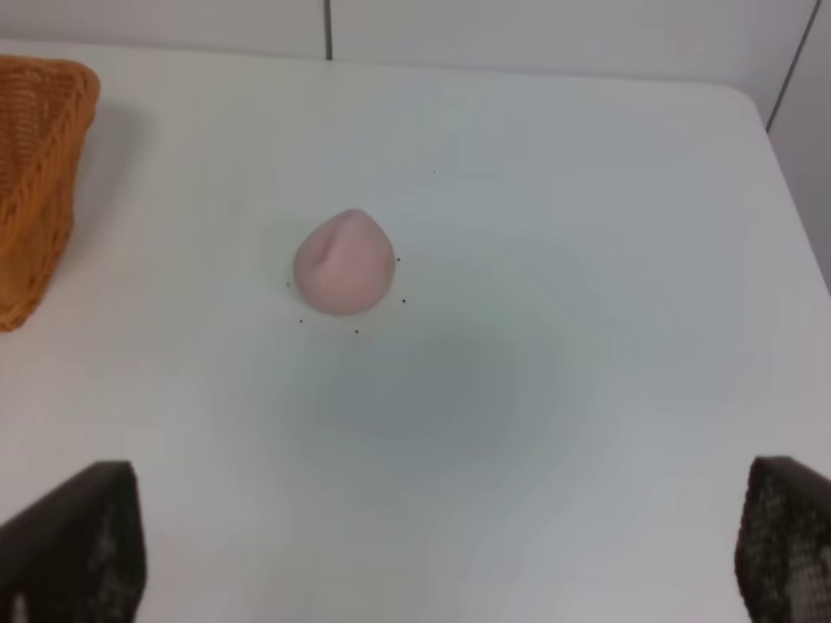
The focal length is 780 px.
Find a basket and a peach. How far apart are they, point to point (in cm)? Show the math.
Basket: at (33, 182), depth ≈ 45.6 cm
Peach: at (344, 264), depth ≈ 47.5 cm
Gap in the image plane ≈ 18.3 cm
Depth gap = 47.5 - 45.6 = 1.9 cm
Total distance = sqrt(gap in the image plane^2 + depth gap^2) = sqrt(18.3^2 + 1.9^2) = 18.4 cm
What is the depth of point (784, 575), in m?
0.102
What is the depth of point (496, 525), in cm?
39.8
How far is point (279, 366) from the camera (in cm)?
46.7
